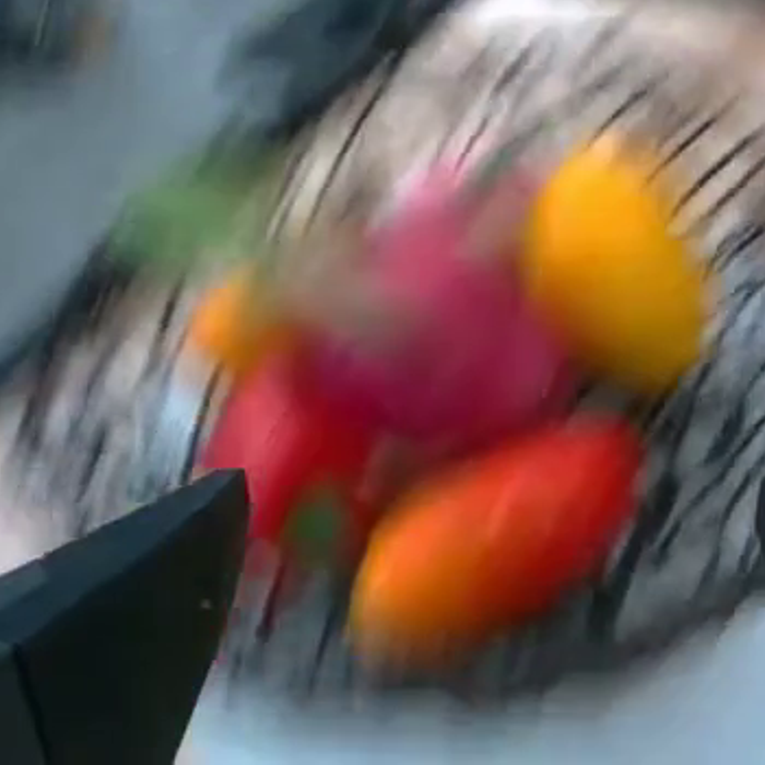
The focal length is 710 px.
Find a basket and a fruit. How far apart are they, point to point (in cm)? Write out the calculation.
Basket: at (547, 75), depth ≈ 53.6 cm
Fruit: at (497, 534), depth ≈ 24.7 cm
Gap across the image ≈ 29.1 cm
Depth gap = 53.6 - 24.7 = 28.9 cm
Distance = √(gap across the image² + depth gap²) = √(29.1² + 28.9²) = 41.0 cm
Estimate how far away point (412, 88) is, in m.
0.56
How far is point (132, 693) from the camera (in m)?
0.07
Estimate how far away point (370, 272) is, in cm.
28.1
